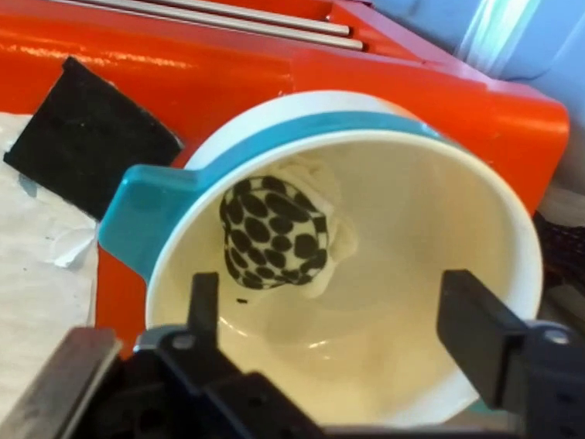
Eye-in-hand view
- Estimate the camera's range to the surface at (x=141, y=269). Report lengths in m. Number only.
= 0.172
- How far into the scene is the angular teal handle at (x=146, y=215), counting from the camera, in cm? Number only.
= 16.3
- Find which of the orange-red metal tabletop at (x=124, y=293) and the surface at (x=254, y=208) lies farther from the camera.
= orange-red metal tabletop at (x=124, y=293)
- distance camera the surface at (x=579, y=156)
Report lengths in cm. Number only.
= 40.5
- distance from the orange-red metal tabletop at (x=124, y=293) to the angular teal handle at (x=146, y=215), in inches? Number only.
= 3.4
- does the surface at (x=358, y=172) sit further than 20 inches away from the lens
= No.
